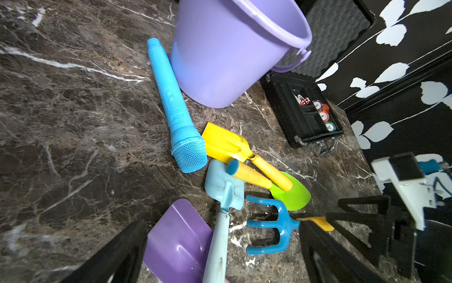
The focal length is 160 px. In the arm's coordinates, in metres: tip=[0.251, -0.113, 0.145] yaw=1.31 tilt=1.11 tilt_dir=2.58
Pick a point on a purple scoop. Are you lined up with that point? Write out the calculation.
Purple scoop: pixel (179, 237)
Where the gripper would land if lowered vertically: (169, 235)
Gap right in the image: about 0.013 m
Gap up in the image: about -0.002 m
Image right, in the arm's axes = (cos(yaw), sin(yaw)) = (cos(1.31), sin(1.31)) = (0.258, 0.966)
Image up, in the arm's axes = (-sin(yaw), cos(yaw)) = (-0.966, 0.258)
Move = gap right * image right + gap up * image up = 0.013 * (0.258, 0.966) + (-0.002) * (-0.966, 0.258) = (0.005, 0.012) m
Goal = tip + move = (0.251, -0.113) + (0.005, 0.012) = (0.256, -0.101) m
Distance to move = sqrt(0.005^2 + 0.012^2) = 0.013 m
Lined up (within 0.02 m)? 0.013 < 0.02, so yes
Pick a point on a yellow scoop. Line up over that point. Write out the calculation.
Yellow scoop: pixel (226, 145)
Where the gripper would land if lowered vertically: (169, 235)
Gap right in the image: about 0.073 m
Gap up in the image: about 0.124 m
Image right, in the arm's axes = (cos(yaw), sin(yaw)) = (cos(1.31), sin(1.31)) = (0.258, 0.966)
Image up, in the arm's axes = (-sin(yaw), cos(yaw)) = (-0.966, 0.258)
Move = gap right * image right + gap up * image up = 0.073 * (0.258, 0.966) + 0.124 * (-0.966, 0.258) = (-0.101, 0.103) m
Goal = tip + move = (0.251, -0.113) + (-0.101, 0.103) = (0.150, -0.010) m
Distance to move = sqrt((-0.101)^2 + 0.103^2) = 0.144 m
Lined up already (within 0.02 m)? 0.144 >= 0.02, so no
